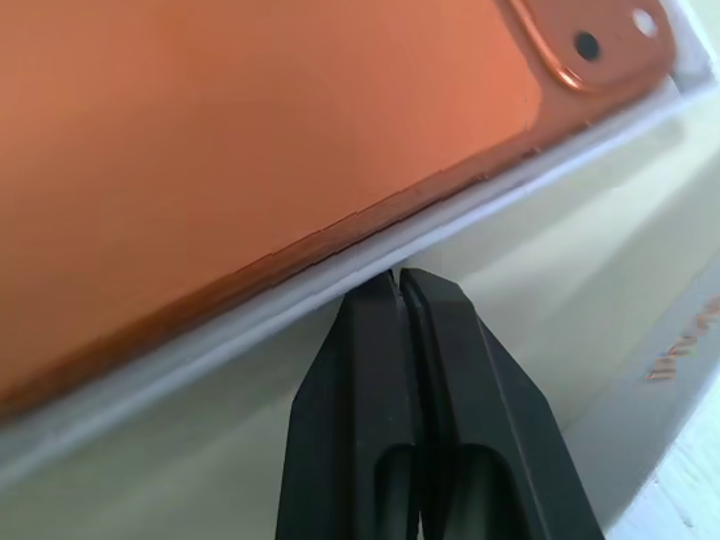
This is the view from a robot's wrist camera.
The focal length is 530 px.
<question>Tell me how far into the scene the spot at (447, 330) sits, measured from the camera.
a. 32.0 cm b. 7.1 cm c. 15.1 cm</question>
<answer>b</answer>
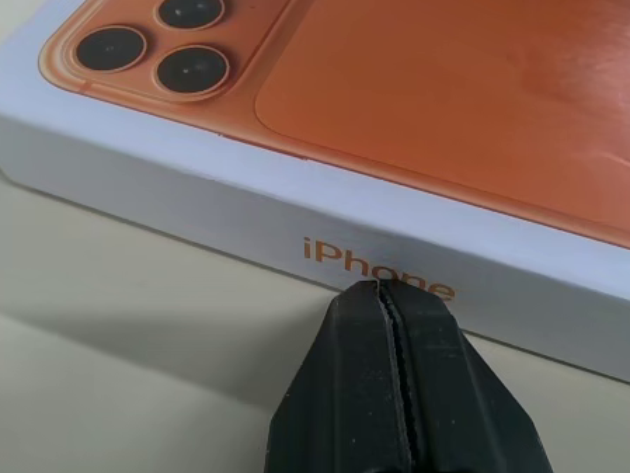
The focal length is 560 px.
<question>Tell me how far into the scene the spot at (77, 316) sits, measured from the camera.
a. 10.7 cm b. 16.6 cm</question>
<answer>a</answer>
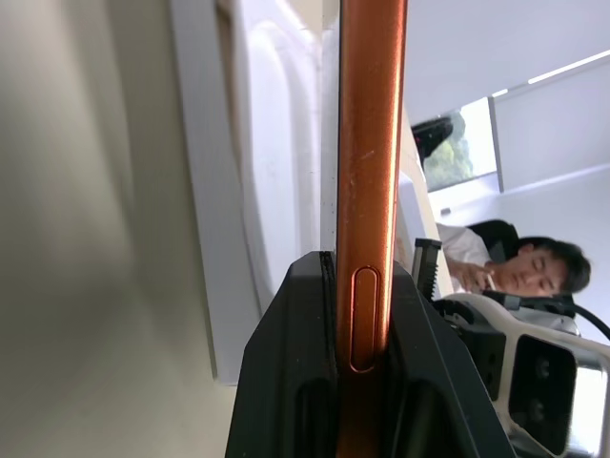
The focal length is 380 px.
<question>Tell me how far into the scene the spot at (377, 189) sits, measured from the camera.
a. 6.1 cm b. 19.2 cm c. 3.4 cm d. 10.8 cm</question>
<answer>a</answer>
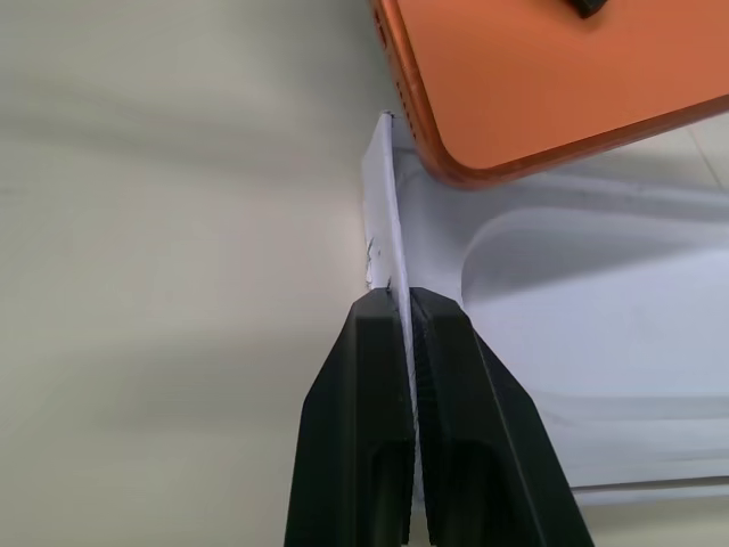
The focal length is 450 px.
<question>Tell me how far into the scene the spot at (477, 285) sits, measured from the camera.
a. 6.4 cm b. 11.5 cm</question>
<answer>b</answer>
